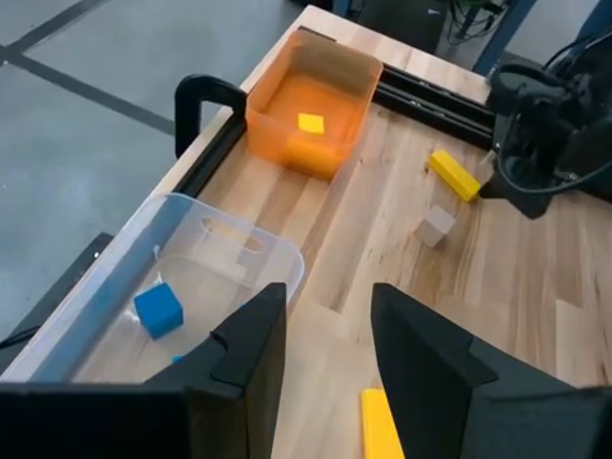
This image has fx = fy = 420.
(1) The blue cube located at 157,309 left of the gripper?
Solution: yes
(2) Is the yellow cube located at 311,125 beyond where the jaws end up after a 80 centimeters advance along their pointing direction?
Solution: no
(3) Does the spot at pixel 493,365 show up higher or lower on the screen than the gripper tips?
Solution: The spot at pixel 493,365 is lower in the shot.
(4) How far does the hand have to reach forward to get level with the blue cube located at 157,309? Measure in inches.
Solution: Around 7.5 inches forward.
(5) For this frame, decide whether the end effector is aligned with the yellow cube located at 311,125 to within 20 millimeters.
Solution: yes
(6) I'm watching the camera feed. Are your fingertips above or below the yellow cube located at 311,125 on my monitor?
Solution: The fingertips appear below the yellow cube located at 311,125 in the photo.
